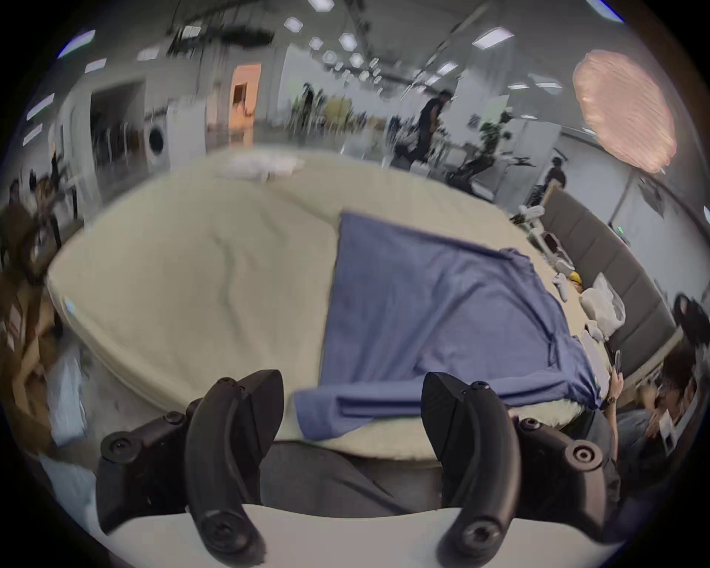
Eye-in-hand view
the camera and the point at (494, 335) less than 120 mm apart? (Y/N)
N.

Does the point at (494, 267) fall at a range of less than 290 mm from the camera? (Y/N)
N.

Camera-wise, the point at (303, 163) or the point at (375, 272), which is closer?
point at (375, 272)

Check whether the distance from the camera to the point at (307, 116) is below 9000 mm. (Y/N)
Y.

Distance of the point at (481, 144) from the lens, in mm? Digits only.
2067

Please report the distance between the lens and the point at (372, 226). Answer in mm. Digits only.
421

